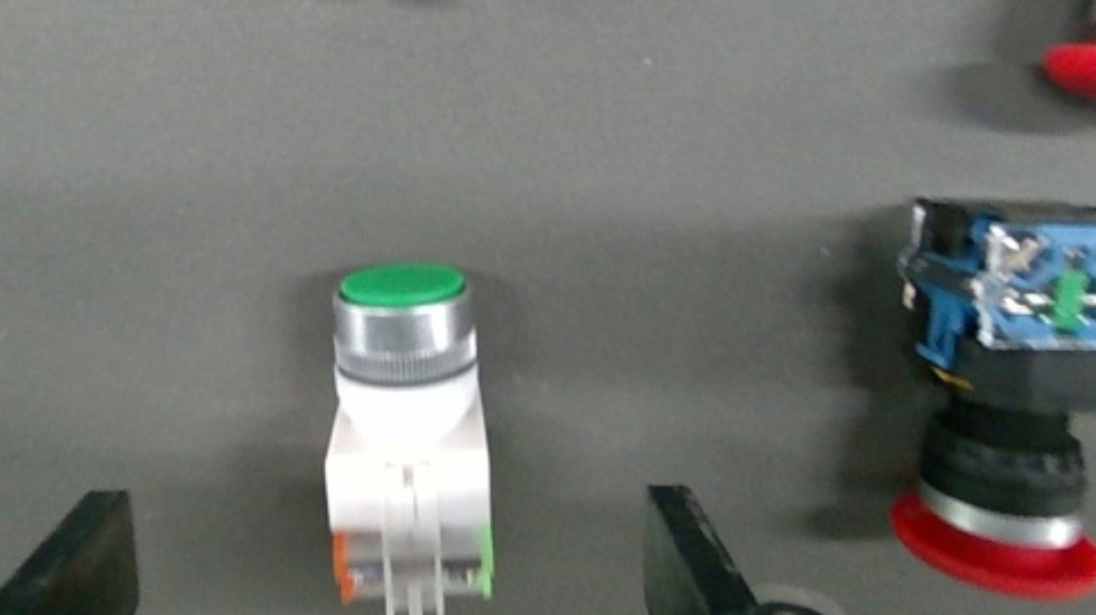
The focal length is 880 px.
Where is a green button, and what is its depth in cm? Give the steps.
Position in the image: (407, 283)
Opposite edges: (342, 284), (464, 284)
Span in pixels = 464 − 342 = 122 px
Actual span ≈ 2.4 cm
Distance = focal length × actual span / span in pixels = 880 × 2.4 / 122 = 17.3 cm
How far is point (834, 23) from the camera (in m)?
0.178
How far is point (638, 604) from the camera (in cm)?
20.7
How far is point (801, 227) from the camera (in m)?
0.187
